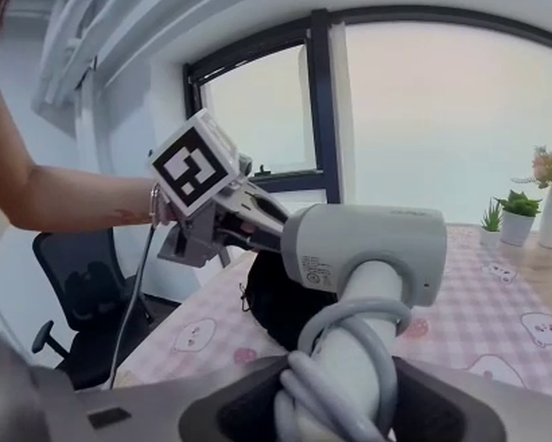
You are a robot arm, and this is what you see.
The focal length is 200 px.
Which of these is closer to the viewer: the dark bag near (286, 298) or the point at (384, 103)?
[a] the point at (384, 103)
[b] the dark bag near (286, 298)

[b] the dark bag near (286, 298)

How far off is the point at (253, 201) from whoever took this picture?
[a] 41.0 inches
[b] 20.2 inches
[c] 4.9 inches
[d] 9.9 inches

[d] 9.9 inches

Find the distance between the point at (265, 216) and the camera.
[a] 19.9 inches
[b] 9.5 inches

[b] 9.5 inches

For the point at (160, 301) and the point at (177, 111), how much farther from the camera is the first?
[a] 19.3 inches
[b] 9.0 inches
[c] 4.3 inches

[a] 19.3 inches

Please determine how far apart the dark bag near (286, 298) and the point at (160, 301) are.
[a] 39.0 inches
[b] 78.9 inches

[b] 78.9 inches

Farther one, the point at (510, 233) or the point at (307, 155)?
[a] the point at (307, 155)
[b] the point at (510, 233)

[a] the point at (307, 155)

